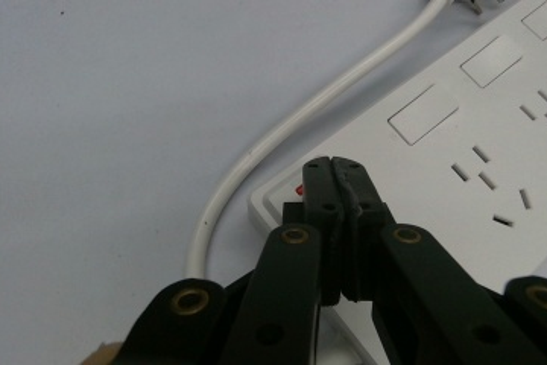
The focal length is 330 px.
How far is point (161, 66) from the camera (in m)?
0.15
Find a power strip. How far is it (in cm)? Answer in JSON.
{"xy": [490, 146], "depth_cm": 13.1}
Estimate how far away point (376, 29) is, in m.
0.17
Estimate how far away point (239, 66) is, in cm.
15.9
